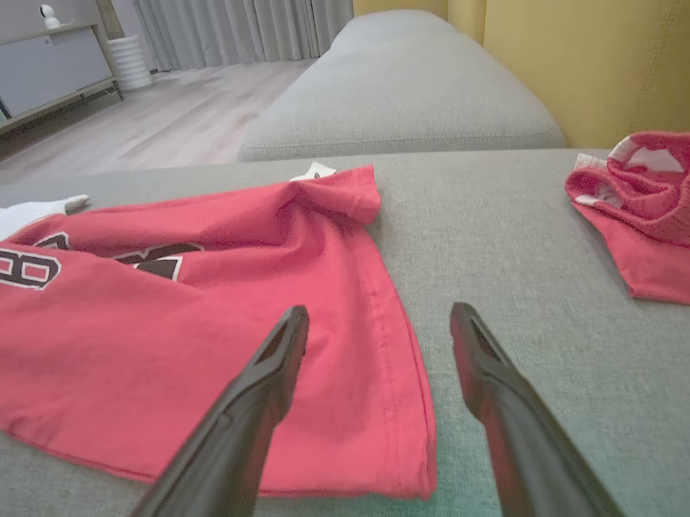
Which is more close to camera, the point at [504, 248] or the point at [175, 304]?
Answer: point at [175, 304]
For this image, determine the depth of the point at [572, 29]. [millimetres] Leave out the unit.
Answer: 588
How far apart, point to point, are the point at [653, 72] and the point at [249, 467], in millimetres? Leave out the unit.
Answer: 610
Length of the straight line joining the point at [504, 248] and the point at [402, 161], in millimetres? Leave out the unit.
Answer: 181
Compute the norm of the vector from the point at [486, 189] to the point at [572, 29]. [millimetres] Leave out the unit.
Answer: 516
i need the depth for the point at [653, 72]
[millimetres] Leave out the unit.
Answer: 422
